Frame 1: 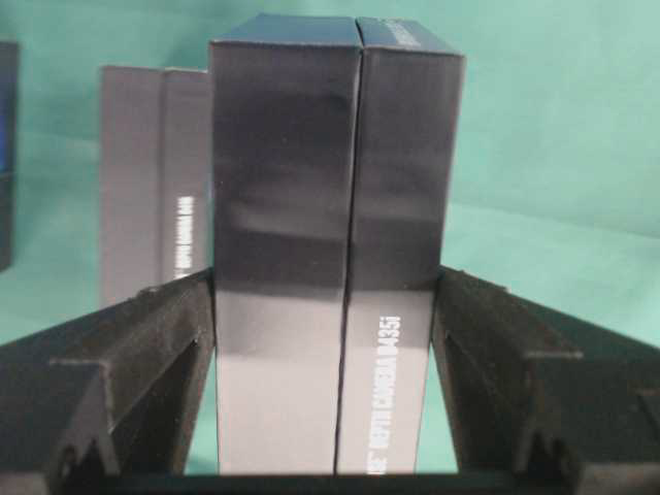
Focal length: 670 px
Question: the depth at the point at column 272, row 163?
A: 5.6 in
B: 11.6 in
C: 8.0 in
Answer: A

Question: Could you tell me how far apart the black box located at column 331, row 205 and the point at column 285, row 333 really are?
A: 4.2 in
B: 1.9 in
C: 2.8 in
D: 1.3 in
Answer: D

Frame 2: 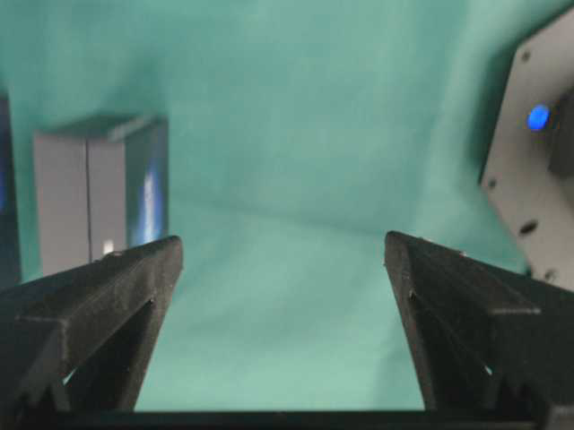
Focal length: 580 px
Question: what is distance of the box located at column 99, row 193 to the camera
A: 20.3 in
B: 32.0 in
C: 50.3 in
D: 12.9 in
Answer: D

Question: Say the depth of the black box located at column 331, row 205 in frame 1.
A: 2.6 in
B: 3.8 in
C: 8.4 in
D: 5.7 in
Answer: D

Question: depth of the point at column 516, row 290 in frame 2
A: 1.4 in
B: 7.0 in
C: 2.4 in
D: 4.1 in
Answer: D

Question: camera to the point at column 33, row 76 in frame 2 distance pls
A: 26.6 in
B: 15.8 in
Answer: B

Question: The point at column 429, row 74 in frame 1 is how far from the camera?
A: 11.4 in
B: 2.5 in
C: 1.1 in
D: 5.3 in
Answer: D

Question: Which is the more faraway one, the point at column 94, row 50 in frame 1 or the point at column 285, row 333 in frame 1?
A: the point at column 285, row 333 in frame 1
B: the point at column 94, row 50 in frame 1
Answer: B

